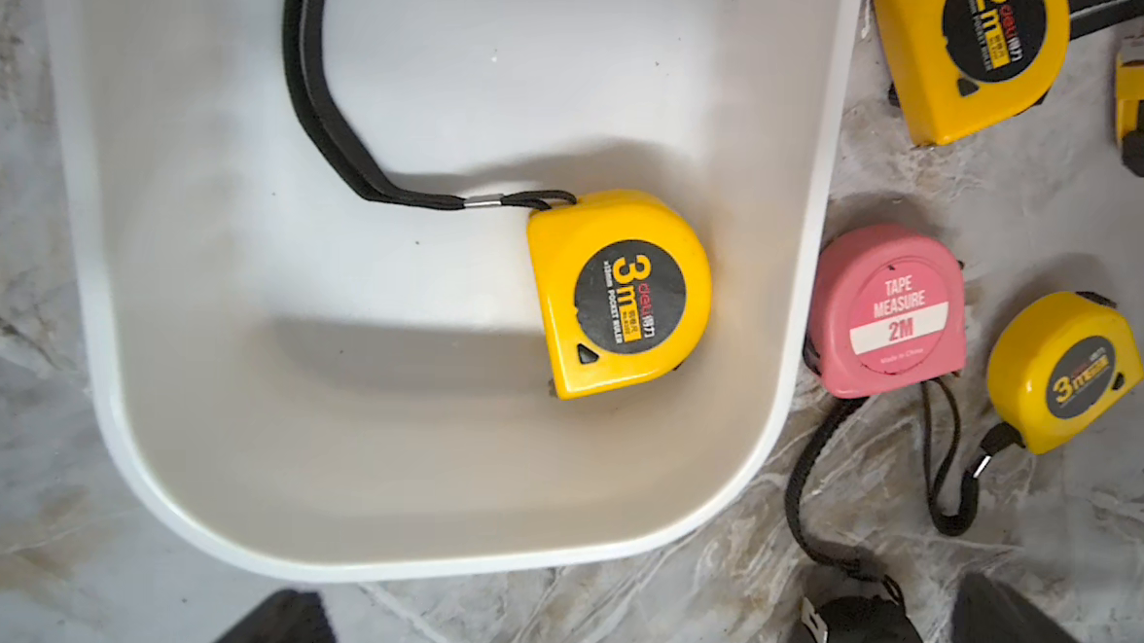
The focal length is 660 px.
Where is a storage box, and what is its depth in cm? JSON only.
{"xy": [426, 556], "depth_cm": 17.0}
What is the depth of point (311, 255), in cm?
20.1
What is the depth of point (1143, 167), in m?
0.252
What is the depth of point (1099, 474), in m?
0.320
